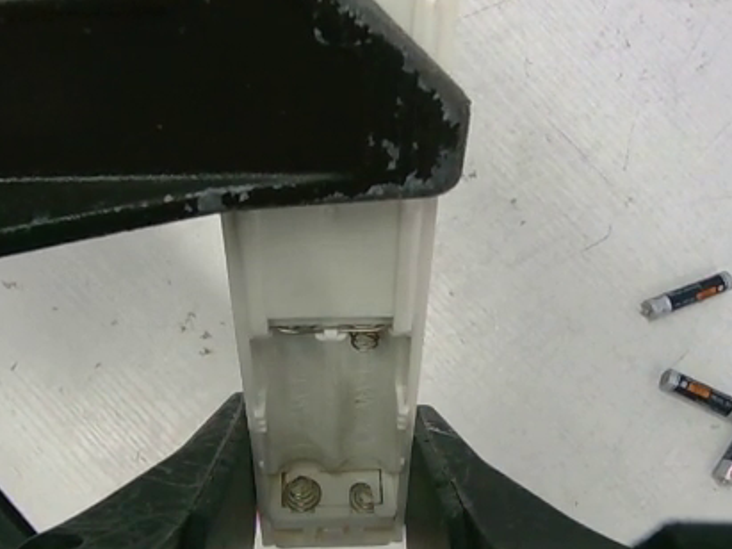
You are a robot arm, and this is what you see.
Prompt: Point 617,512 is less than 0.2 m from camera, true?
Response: no

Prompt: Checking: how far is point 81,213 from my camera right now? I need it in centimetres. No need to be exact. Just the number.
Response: 8

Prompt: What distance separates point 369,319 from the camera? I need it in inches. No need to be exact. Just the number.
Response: 4

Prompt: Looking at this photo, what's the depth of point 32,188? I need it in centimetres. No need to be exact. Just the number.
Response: 8

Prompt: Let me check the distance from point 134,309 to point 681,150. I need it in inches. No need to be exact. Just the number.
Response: 11

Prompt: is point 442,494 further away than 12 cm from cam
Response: no

